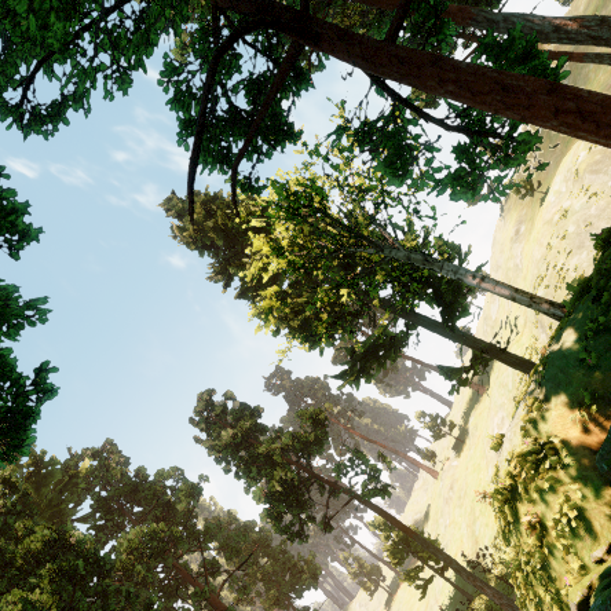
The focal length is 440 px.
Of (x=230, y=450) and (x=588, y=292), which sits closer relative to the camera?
(x=588, y=292)

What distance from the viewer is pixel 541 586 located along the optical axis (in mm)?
10789

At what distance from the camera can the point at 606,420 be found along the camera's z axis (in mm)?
9821

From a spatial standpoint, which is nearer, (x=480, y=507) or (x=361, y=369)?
(x=361, y=369)

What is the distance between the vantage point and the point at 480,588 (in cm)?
2410

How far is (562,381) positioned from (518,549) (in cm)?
471

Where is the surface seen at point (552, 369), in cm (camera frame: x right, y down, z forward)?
(600, 165, 1129)

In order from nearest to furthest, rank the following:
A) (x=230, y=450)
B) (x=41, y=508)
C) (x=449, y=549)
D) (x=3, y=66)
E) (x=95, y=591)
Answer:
(x=3, y=66)
(x=95, y=591)
(x=230, y=450)
(x=41, y=508)
(x=449, y=549)

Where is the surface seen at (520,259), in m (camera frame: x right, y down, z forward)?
(22.15, -4.45, 48.77)

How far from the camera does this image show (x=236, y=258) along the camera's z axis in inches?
1294

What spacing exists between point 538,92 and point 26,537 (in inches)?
1057

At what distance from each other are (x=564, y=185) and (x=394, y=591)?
2361 inches

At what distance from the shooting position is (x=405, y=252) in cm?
1589

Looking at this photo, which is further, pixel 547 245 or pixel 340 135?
pixel 547 245

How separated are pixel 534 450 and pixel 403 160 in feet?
24.6

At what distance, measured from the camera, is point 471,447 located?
46562mm

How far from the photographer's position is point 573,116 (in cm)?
639

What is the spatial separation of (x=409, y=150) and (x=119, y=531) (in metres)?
40.8

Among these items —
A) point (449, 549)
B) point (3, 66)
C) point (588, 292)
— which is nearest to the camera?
point (3, 66)

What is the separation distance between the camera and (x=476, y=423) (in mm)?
49084

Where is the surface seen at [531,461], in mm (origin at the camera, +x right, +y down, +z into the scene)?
(5452, 3865, 10926)

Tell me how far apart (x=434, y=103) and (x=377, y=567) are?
2578 inches

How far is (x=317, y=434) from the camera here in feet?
94.0
